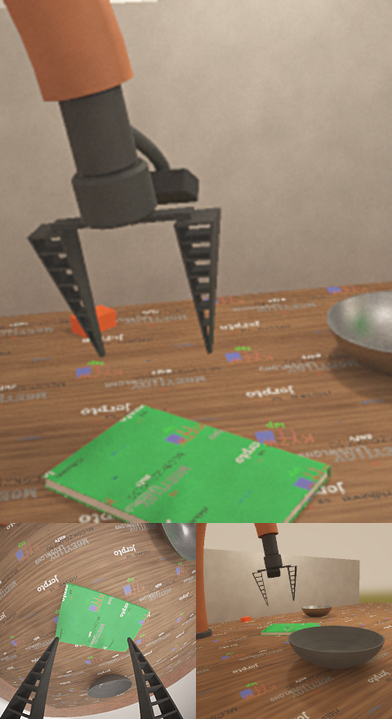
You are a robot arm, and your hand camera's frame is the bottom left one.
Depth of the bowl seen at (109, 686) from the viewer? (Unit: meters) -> About 0.422 meters.
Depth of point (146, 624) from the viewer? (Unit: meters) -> About 0.278 meters.
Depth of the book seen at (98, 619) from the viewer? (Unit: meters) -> About 0.231 meters.
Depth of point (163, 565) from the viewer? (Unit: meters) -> About 0.198 meters.
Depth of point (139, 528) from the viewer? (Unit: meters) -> About 0.151 meters.
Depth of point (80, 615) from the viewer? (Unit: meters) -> About 0.220 meters.
